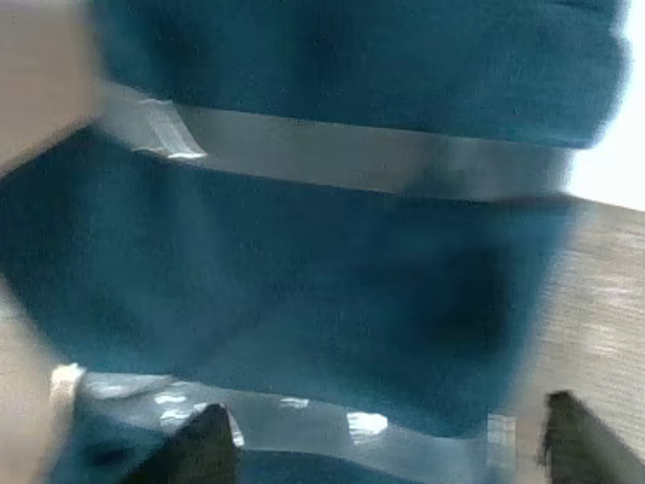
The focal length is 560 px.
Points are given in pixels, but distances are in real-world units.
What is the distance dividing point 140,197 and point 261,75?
40 mm

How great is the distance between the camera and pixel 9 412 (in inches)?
10.14

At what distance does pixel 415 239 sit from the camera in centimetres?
11.4

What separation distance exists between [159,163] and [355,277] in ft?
0.166

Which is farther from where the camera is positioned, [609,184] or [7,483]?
[7,483]

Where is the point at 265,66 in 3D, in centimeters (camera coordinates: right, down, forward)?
(-1.1, -3.5, 11.3)

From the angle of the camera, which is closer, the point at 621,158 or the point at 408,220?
the point at 408,220

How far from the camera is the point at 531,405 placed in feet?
0.576

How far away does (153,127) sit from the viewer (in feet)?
0.414

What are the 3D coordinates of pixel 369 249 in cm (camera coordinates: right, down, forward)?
(1.0, 0.2, 11.6)

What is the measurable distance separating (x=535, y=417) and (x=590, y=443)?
112 mm

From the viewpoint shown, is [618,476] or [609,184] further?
[609,184]

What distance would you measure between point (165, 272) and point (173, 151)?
0.027m

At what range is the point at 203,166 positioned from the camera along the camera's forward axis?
4.93 inches

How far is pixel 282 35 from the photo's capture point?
0.359ft

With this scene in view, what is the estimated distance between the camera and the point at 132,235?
0.129 metres

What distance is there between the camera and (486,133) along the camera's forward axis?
4.20 inches

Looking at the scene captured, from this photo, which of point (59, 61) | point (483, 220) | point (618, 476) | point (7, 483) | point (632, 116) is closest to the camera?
point (618, 476)

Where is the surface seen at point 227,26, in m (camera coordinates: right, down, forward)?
(-0.019, -0.043, 0.112)

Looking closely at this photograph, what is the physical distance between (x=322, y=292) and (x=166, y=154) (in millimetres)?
46

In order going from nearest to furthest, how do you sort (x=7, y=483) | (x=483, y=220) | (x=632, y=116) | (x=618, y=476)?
(x=618, y=476) < (x=483, y=220) < (x=632, y=116) < (x=7, y=483)

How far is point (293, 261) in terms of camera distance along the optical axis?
0.121 meters

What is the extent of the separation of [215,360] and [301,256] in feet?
0.103
